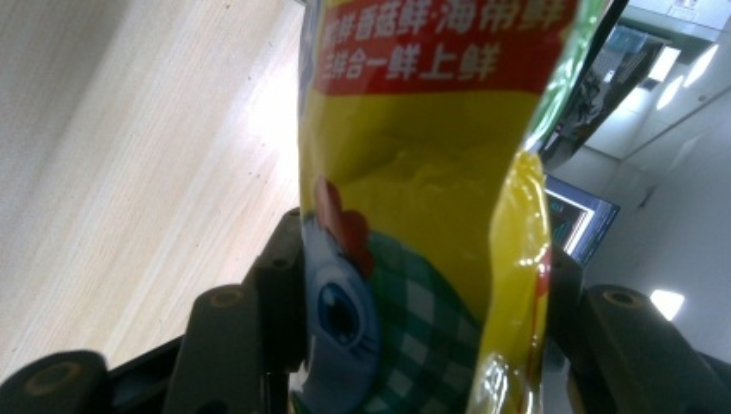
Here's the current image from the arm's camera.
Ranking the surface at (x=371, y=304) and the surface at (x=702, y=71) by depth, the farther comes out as the surface at (x=702, y=71).
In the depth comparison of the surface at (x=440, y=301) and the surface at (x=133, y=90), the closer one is the surface at (x=440, y=301).
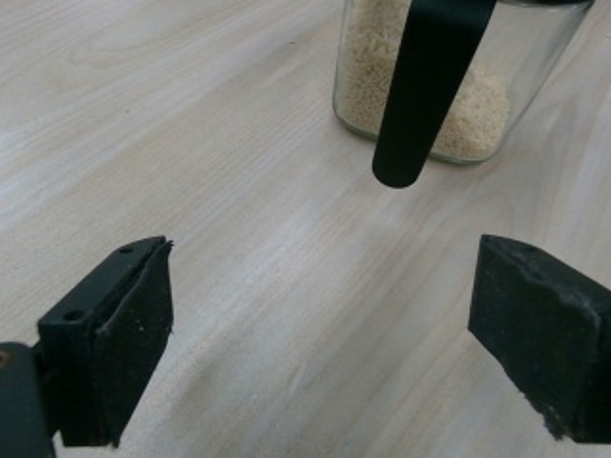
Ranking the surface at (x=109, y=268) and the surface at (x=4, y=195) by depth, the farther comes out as the surface at (x=4, y=195).
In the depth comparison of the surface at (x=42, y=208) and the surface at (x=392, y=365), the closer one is the surface at (x=392, y=365).
